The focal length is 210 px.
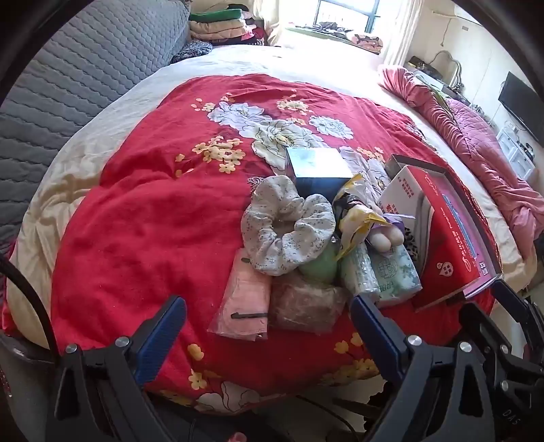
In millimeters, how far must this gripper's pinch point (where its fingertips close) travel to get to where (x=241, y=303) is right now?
59

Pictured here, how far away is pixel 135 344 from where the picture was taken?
63mm

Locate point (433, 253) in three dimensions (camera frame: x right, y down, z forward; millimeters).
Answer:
(192, 18, 189)

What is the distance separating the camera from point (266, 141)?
1.147 ft

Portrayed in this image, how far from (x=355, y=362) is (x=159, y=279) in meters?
0.23

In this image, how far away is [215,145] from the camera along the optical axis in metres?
0.32

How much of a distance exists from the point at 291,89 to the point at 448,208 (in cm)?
51.3

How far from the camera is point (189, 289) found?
0.20m

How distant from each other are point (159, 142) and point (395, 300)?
42.4 cm

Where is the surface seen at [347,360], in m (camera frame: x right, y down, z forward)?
(0.083, 0.133, 0.186)

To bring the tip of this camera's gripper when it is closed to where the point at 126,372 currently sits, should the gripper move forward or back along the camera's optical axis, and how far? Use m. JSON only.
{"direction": "back", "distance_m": 0.084}

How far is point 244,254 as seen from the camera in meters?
0.22

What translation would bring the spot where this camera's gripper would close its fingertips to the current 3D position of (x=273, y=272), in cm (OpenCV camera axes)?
(0.3, -0.5, 5.2)

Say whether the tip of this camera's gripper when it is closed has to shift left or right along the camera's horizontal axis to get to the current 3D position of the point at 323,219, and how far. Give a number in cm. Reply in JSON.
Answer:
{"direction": "right", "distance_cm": 4.9}

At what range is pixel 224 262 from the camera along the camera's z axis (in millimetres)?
223

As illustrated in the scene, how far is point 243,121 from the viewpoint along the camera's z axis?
0.40m

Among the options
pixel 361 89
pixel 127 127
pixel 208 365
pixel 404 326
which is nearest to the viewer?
pixel 208 365

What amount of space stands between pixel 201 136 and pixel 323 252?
0.31 metres

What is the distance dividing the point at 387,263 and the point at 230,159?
270mm

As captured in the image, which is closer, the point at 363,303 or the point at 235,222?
the point at 363,303

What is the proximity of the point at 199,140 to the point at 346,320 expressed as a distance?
1.185ft

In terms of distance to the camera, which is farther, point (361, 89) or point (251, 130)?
point (361, 89)

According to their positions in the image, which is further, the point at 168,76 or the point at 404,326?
the point at 168,76

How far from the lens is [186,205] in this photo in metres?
0.25

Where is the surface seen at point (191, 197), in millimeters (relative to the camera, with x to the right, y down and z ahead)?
(-102, -53, 255)

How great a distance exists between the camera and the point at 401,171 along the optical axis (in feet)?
0.78

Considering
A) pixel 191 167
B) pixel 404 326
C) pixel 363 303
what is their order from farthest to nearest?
pixel 191 167
pixel 404 326
pixel 363 303
